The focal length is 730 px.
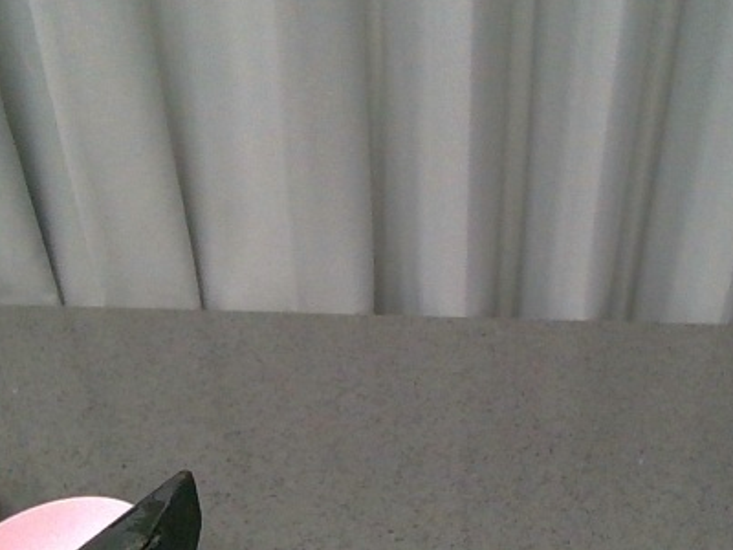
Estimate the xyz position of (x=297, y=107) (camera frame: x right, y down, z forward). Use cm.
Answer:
(-5.7, -14.0, 63.2)

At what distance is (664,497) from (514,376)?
17.4 cm

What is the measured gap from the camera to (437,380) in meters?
0.62

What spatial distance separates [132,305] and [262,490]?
1.037 ft

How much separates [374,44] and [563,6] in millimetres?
162

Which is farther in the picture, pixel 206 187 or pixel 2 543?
pixel 206 187

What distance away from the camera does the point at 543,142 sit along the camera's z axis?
670 mm

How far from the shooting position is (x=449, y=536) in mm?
462

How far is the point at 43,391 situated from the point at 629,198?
0.55 metres

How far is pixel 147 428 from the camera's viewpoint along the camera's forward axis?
0.58 m

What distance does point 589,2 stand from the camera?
1.967 ft

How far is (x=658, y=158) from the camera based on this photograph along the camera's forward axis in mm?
676

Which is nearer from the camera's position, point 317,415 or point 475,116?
point 317,415

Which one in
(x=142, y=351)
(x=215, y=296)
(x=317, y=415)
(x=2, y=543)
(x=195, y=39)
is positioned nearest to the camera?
(x=2, y=543)

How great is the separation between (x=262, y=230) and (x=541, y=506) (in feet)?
1.20

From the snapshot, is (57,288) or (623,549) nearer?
(623,549)

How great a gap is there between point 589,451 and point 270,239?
35.1 centimetres

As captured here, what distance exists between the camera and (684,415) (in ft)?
1.84

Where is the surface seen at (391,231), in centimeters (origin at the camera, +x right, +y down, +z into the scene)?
(2.5, -4.1, 71.7)

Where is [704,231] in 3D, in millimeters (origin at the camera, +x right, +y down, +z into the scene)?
(320, -41, 671)

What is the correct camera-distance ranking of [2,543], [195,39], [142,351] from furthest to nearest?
[142,351], [195,39], [2,543]

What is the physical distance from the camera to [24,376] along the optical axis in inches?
25.67

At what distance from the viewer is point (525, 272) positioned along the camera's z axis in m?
0.73
